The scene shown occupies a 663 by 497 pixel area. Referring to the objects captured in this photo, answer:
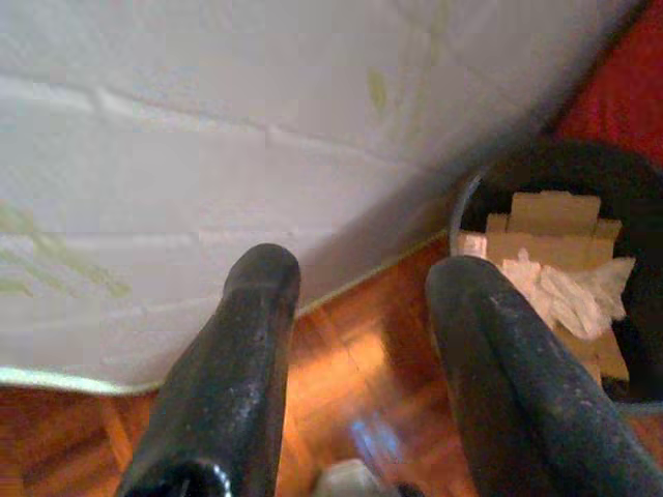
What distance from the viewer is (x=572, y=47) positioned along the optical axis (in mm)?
435

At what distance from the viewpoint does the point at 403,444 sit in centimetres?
62.2

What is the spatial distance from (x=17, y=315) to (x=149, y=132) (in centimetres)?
17.0

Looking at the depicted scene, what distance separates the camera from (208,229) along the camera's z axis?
12.73 inches

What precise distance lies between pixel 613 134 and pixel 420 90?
0.267 m

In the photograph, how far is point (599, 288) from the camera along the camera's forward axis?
530 mm

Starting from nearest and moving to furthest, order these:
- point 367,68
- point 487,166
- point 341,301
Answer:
point 367,68, point 487,166, point 341,301

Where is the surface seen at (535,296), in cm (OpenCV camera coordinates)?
(25.5, 6.3, 53.7)

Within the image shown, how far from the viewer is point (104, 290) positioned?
1.033 ft

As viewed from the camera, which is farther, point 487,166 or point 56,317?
point 487,166

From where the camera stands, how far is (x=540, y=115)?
53.9 centimetres

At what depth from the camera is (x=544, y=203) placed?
21.11 inches

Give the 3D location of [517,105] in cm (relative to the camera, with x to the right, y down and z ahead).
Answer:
(20.7, -16.2, 47.7)

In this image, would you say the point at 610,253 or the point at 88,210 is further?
the point at 610,253

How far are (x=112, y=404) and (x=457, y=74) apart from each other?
2.027 ft

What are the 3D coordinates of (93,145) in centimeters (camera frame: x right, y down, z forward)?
(-12.0, -5.1, 20.9)

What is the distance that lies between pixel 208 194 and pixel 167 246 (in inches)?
2.26

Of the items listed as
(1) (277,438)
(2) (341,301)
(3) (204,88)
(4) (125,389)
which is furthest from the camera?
(2) (341,301)

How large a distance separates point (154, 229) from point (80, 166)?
7.9 centimetres

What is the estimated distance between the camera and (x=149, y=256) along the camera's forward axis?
0.311 meters

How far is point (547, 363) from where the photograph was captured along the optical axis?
0.198 feet

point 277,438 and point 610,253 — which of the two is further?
point 610,253

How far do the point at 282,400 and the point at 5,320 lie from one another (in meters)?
0.300
